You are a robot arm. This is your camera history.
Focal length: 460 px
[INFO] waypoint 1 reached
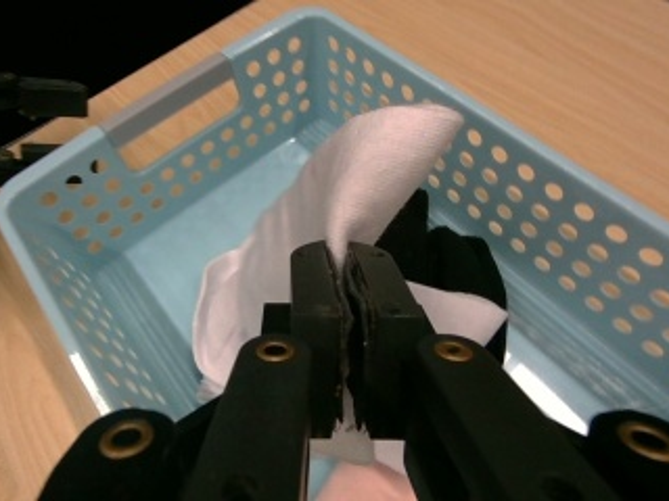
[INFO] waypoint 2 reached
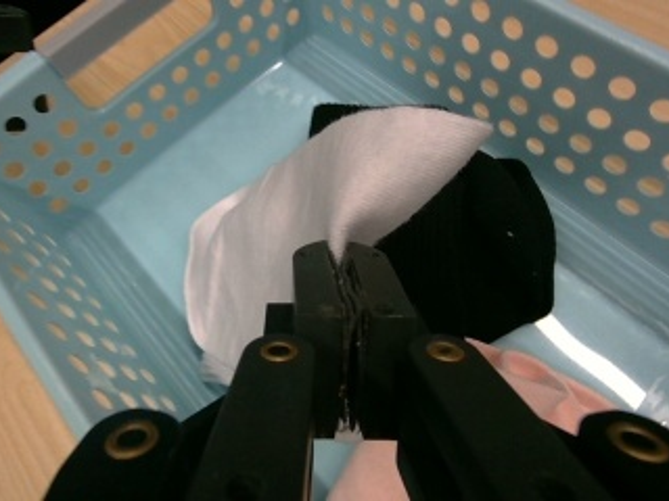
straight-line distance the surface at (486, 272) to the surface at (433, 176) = 4.0 inches
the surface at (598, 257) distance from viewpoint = 8.3 inches
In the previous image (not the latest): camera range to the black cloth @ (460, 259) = 9.4 inches
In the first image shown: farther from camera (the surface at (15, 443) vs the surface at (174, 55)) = the surface at (174, 55)
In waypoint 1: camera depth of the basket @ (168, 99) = 9.4 inches
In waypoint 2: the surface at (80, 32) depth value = 7.1 inches
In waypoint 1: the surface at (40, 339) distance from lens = 10.2 inches
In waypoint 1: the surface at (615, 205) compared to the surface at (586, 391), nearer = the surface at (615, 205)
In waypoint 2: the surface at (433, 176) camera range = 4.2 inches
